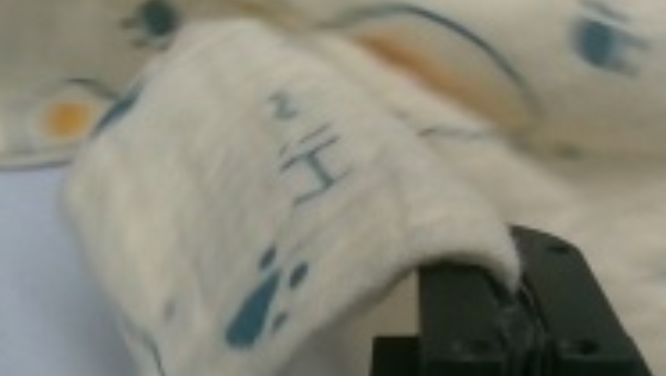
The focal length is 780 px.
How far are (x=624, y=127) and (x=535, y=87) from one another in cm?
2.2

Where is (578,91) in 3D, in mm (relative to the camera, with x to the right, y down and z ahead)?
(56, -22, 174)

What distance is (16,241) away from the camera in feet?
0.624

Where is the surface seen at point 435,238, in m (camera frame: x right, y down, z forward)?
(0.013, 0.007, 0.101)

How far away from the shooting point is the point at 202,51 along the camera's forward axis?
0.175 m

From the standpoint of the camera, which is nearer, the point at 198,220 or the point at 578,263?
the point at 578,263

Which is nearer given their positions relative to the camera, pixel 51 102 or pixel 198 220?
pixel 198 220

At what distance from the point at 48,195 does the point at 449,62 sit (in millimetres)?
101

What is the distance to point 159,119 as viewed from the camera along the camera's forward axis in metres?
0.171

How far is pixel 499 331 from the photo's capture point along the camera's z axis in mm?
82

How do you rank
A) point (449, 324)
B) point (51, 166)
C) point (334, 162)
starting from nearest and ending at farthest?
point (449, 324) < point (334, 162) < point (51, 166)

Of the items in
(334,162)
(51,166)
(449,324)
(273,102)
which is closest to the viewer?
(449,324)

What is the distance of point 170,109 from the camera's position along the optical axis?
0.559 feet

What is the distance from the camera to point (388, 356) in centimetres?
8.6

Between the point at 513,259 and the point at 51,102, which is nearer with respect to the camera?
the point at 513,259

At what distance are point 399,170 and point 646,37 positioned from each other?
0.283 ft

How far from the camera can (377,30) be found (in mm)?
192

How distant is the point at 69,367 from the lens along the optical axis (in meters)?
0.171

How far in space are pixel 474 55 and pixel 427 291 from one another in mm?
103

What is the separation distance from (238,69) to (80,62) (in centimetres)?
5.9

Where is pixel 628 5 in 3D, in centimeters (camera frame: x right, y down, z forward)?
(6.8, -4.2, 17.4)

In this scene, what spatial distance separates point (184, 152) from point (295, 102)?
27mm

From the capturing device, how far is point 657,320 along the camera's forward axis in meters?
0.158
